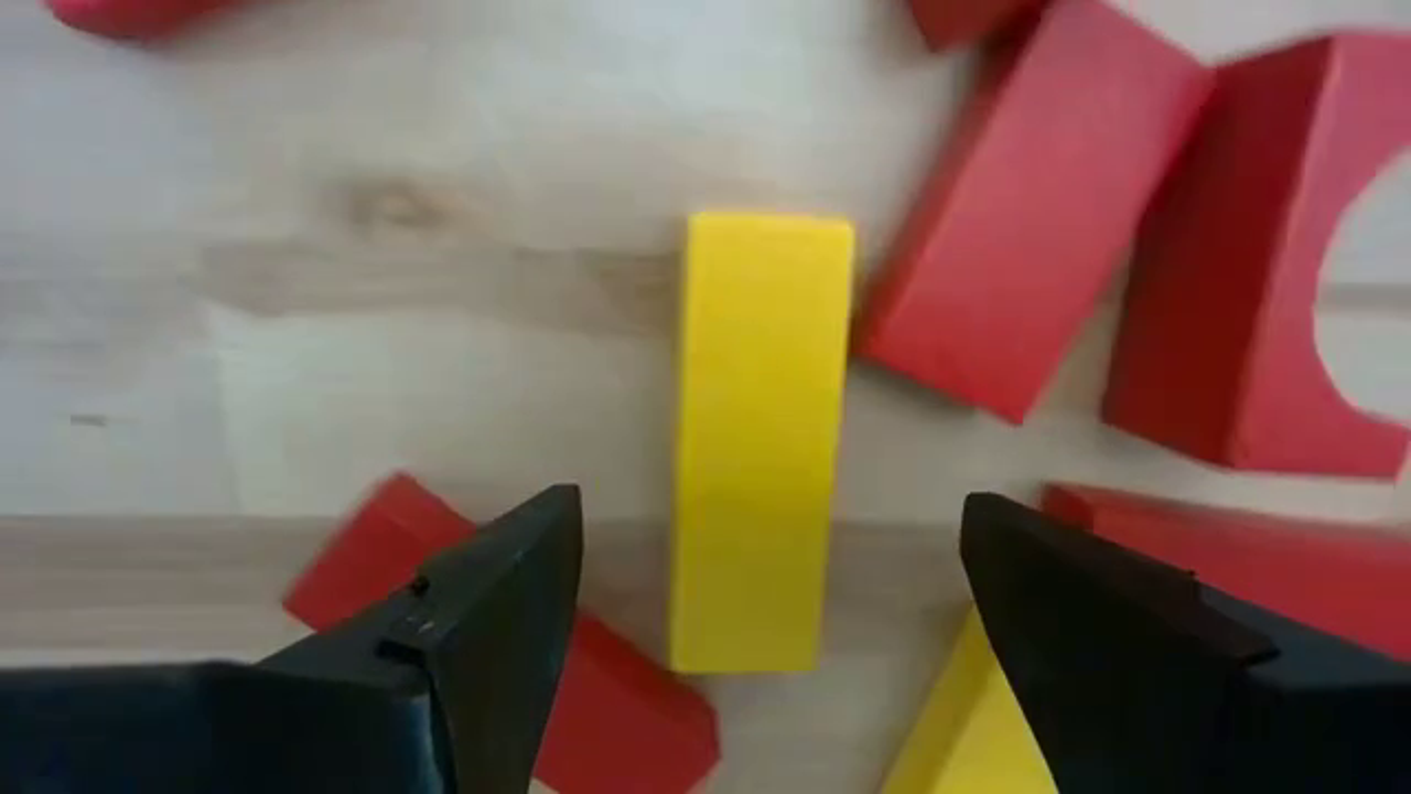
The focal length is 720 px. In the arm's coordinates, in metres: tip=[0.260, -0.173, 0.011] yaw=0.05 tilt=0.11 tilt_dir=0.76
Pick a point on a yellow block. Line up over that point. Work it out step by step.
Yellow block: pixel (761, 431)
Spot straight below the gripper: (773, 519)
Offset right in the image ≈ -0.001 m
Offset up in the image ≈ 0.015 m
Image right, in the arm's axes = (cos(yaw), sin(yaw)) = (cos(0.05), sin(0.05)) = (0.999, 0.050)
Image up, in the arm's axes = (-sin(yaw), cos(yaw)) = (-0.050, 0.999)
Move = offset right × image right + offset up × image up = -0.001 × (0.999, 0.050) + 0.015 × (-0.050, 0.999) = (-0.002, 0.015) m
Target = tip + move = (0.260, -0.173) + (-0.002, 0.015) = (0.258, -0.158) m
Length of the move = √((-0.002)² + 0.015²) = 0.015 m
Lined up to begin with (within 0.02 m)? 0.015 < 0.02, so yes
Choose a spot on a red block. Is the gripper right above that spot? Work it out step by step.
Red block: pixel (1028, 232)
Spot straight below the gripper: (773, 519)
Offset right in the image ≈ 0.038 m
Offset up in the image ≈ 0.044 m
Image right, in the arm's axes = (cos(yaw), sin(yaw)) = (cos(0.05), sin(0.05)) = (0.999, 0.050)
Image up, in the arm's axes = (-sin(yaw), cos(yaw)) = (-0.050, 0.999)
Move = offset right × image right + offset up × image up = 0.038 × (0.999, 0.050) + 0.044 × (-0.050, 0.999) = (0.036, 0.046) m
Target = tip + move = (0.260, -0.173) + (0.036, 0.046) = (0.296, -0.127) m
Length of the move = √(0.036² + 0.046²) = 0.058 m
Lined up (within 0.02 m)? 0.058 ≥ 0.02, so no
